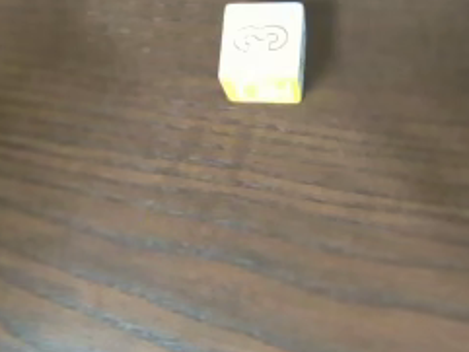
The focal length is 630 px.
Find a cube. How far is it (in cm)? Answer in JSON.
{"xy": [263, 24], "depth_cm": 23.7}
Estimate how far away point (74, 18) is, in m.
0.294
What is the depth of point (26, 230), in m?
0.281
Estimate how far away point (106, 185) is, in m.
0.274
